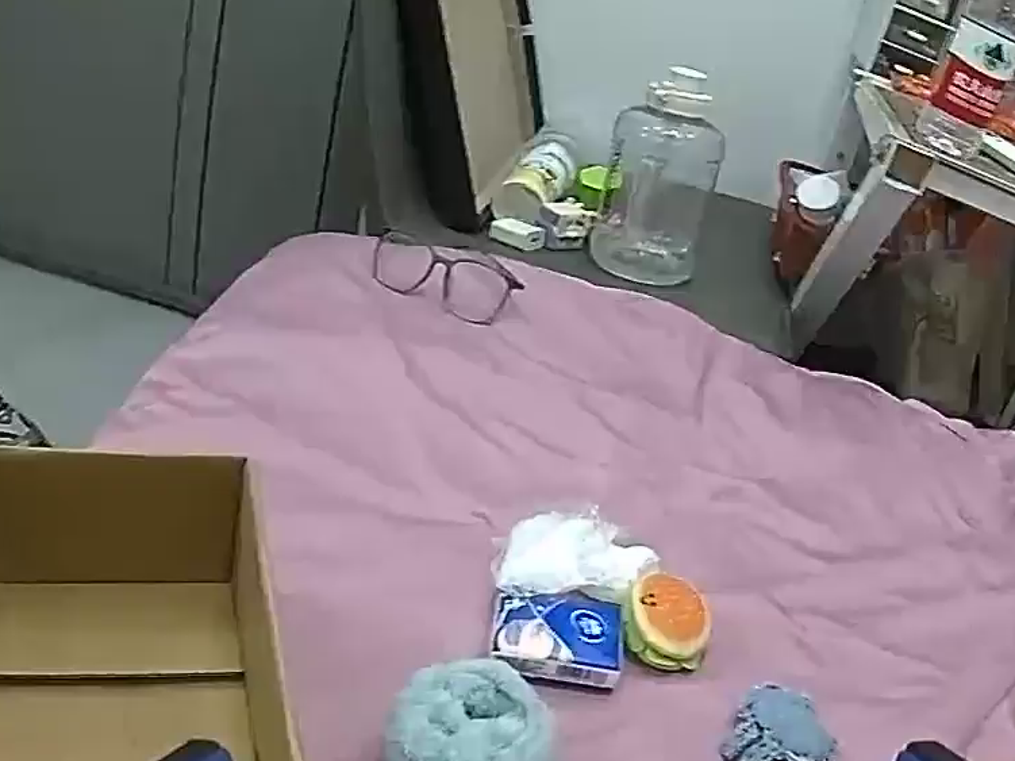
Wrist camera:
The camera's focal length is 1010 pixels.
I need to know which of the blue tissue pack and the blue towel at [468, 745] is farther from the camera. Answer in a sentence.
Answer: It would be the blue tissue pack.
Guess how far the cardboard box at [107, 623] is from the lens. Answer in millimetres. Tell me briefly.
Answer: About 508 millimeters from the camera.
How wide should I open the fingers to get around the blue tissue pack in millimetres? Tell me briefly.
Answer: 74 millimeters
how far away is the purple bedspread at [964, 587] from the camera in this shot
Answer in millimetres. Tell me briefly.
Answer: 713 millimeters or so.
